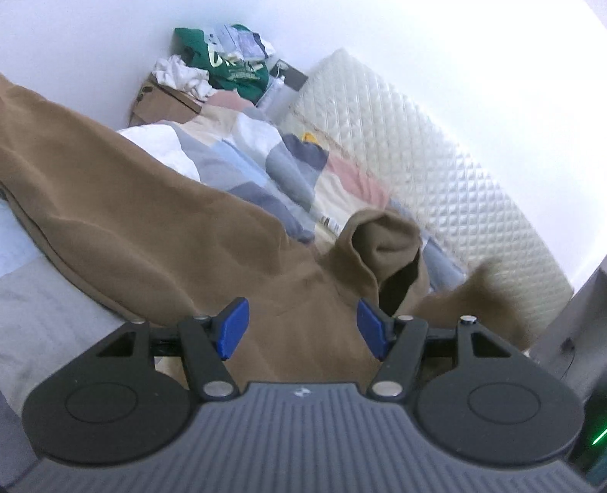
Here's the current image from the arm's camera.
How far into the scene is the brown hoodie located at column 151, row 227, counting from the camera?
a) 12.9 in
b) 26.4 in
a)
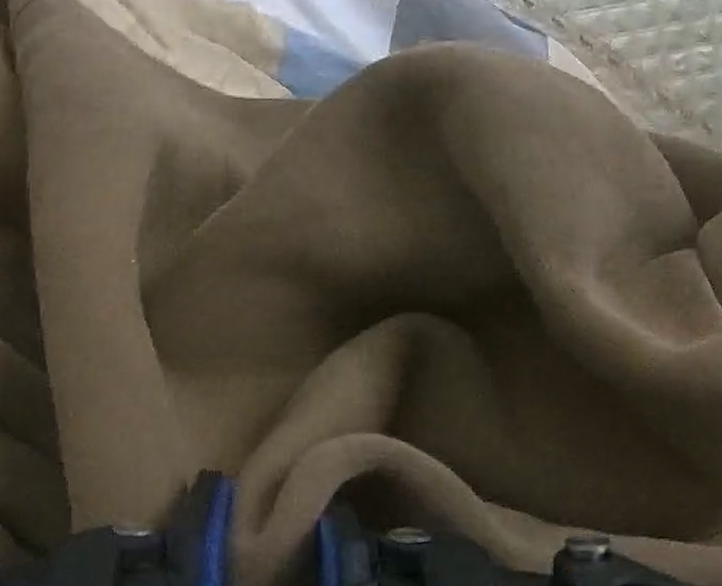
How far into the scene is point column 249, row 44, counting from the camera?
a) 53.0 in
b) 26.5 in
b)
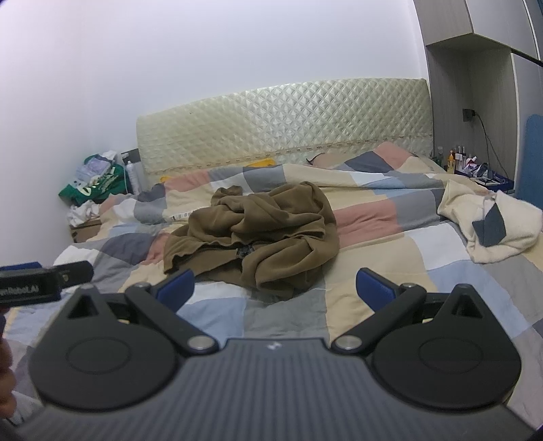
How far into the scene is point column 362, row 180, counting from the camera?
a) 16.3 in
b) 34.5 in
b)
